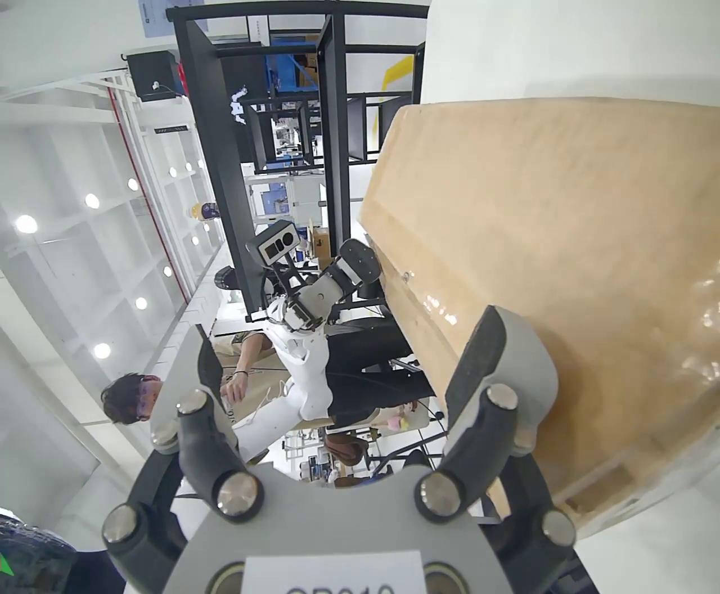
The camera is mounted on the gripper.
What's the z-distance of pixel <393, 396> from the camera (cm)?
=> approx. 94.6 cm
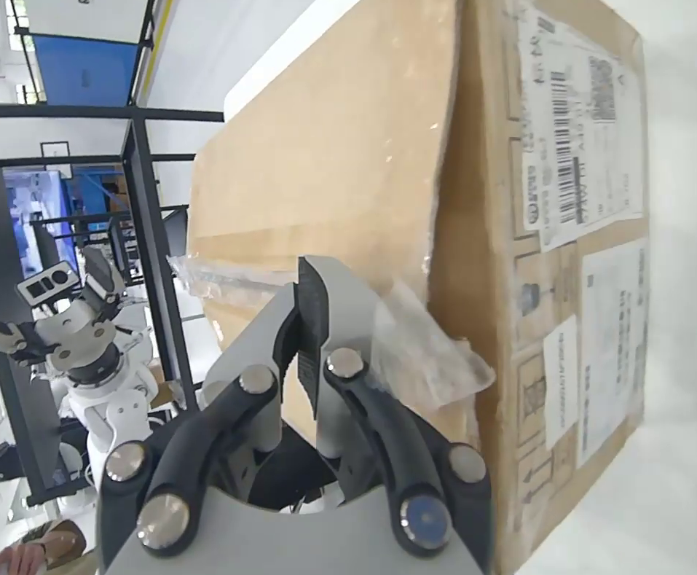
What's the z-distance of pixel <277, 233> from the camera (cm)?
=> approx. 18.3 cm
